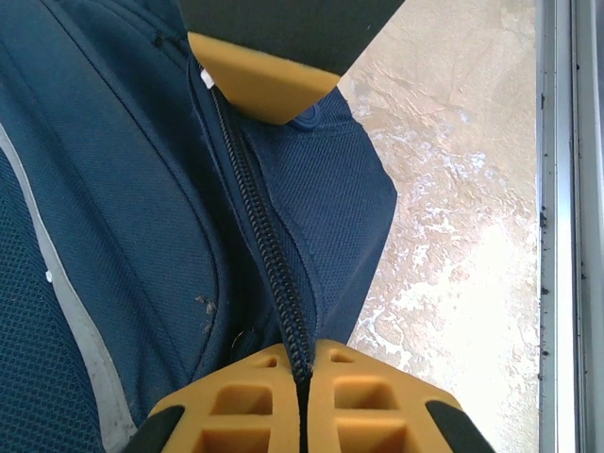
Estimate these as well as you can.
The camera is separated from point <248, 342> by 115 mm.
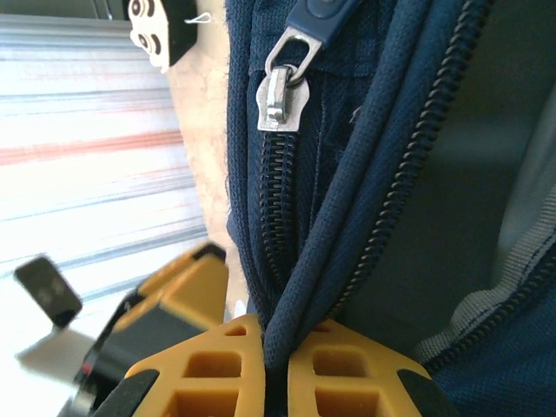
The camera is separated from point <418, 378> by 61 mm.
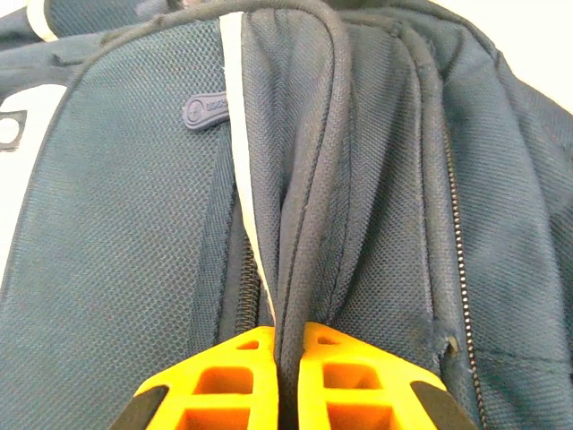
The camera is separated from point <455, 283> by 90 mm.
